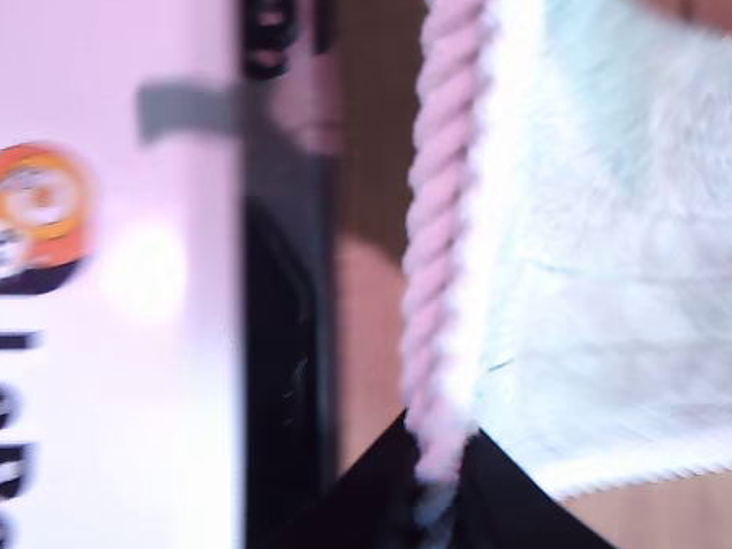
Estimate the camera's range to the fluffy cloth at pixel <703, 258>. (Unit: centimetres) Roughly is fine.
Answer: 25cm
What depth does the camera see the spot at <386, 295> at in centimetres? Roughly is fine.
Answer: 24cm
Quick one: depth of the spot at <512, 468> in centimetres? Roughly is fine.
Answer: 10cm
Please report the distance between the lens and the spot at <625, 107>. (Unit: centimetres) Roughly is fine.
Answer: 26cm
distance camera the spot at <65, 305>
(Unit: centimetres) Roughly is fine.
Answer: 23cm
